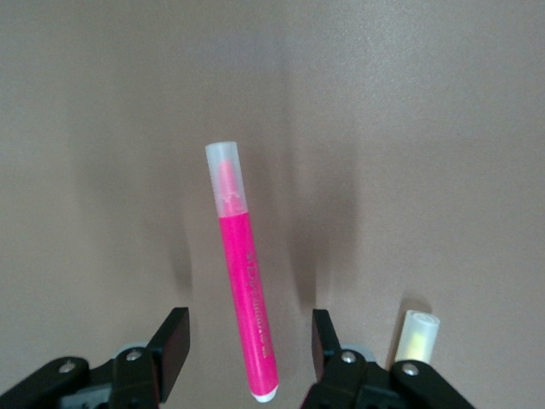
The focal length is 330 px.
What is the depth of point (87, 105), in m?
0.17
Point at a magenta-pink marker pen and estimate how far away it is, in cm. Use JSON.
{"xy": [244, 306], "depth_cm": 15.4}
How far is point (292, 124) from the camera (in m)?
0.16
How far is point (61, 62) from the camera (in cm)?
17.0
